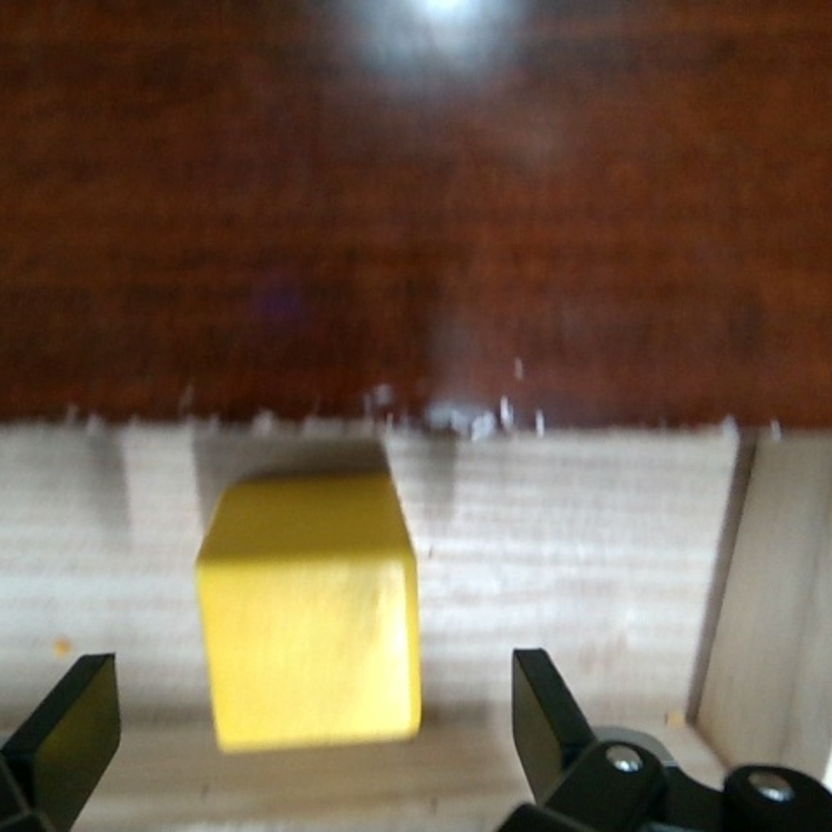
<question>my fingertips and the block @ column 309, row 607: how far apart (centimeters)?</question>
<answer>2.4 centimeters</answer>
